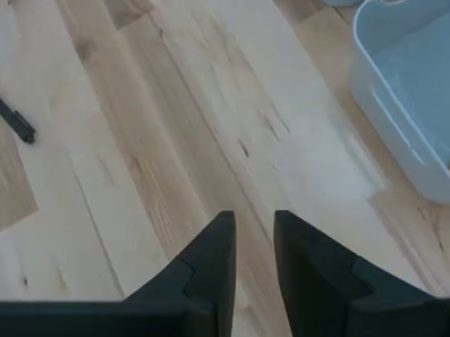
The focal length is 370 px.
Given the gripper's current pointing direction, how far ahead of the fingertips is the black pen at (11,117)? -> about 231 millimeters
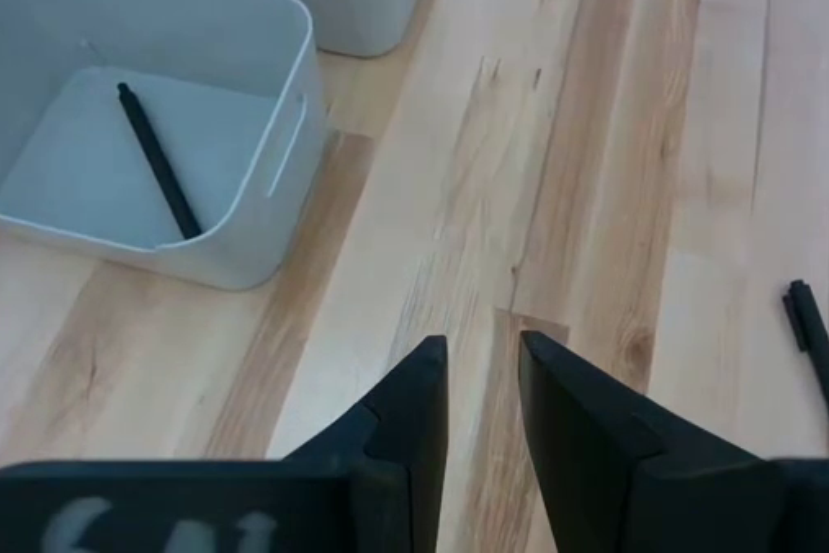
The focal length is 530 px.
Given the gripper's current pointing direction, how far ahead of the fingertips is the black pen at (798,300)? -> about 159 millimeters
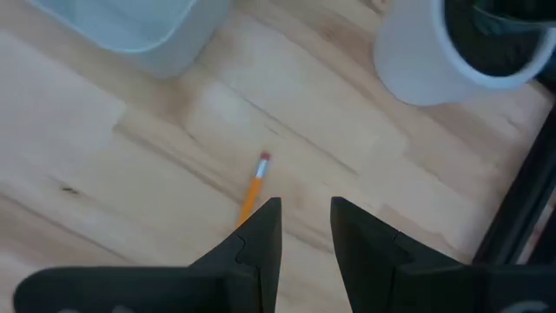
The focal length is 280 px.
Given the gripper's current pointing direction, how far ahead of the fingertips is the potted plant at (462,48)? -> about 92 millimeters
